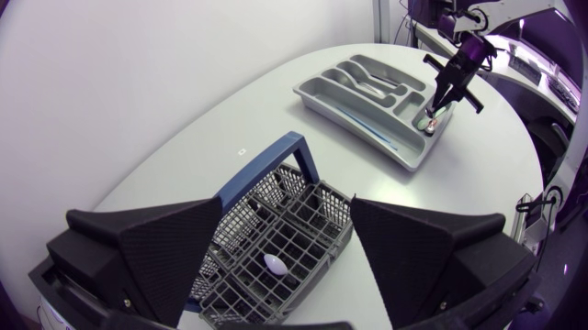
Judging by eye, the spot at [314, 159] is 436 mm from the camera.
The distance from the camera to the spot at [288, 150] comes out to 185 mm.
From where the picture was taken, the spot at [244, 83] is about 727 mm away.
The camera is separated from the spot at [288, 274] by 192 mm.
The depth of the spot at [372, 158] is 402 mm.
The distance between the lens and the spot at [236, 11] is 556 mm.
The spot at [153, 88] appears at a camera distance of 511 mm.
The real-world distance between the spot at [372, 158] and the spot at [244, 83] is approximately 529 mm.
